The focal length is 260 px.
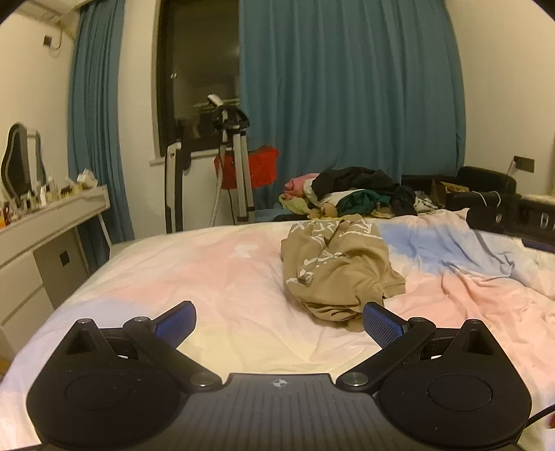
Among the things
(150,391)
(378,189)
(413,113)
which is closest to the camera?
(150,391)

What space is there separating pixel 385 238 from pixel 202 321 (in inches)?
17.91

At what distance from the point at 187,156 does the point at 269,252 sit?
142.4 cm

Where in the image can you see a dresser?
[45, 236]

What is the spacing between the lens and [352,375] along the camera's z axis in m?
0.06

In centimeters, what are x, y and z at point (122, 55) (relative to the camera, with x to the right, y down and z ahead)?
(-123.1, -142.5, 135.1)

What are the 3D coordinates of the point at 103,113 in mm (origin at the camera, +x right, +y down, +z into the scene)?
(-1320, -935, 1440)

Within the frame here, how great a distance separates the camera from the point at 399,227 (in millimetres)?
650

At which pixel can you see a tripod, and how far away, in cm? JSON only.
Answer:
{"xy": [236, 167], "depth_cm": 114.4}

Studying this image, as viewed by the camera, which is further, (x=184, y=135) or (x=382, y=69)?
(x=184, y=135)

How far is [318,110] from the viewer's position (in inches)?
61.88

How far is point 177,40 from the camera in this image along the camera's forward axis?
1.48 metres

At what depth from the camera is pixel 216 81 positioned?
65.09 inches

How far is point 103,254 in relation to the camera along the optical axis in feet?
5.70

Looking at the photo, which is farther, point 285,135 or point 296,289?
point 285,135

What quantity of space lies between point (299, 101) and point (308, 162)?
42.7 centimetres

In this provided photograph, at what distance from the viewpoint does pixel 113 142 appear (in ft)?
5.04

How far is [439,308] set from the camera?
13.93 inches

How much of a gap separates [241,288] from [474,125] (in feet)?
7.21
